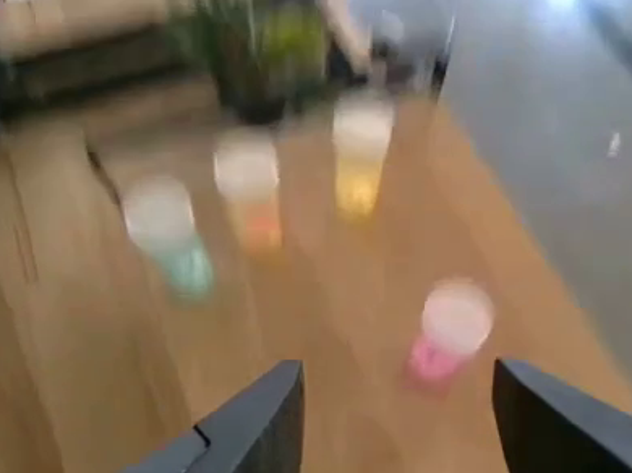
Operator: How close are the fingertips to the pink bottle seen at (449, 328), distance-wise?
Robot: 3.5 inches
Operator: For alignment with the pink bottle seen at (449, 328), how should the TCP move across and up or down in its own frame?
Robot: right: 0.9 inches, down: 1.0 inches
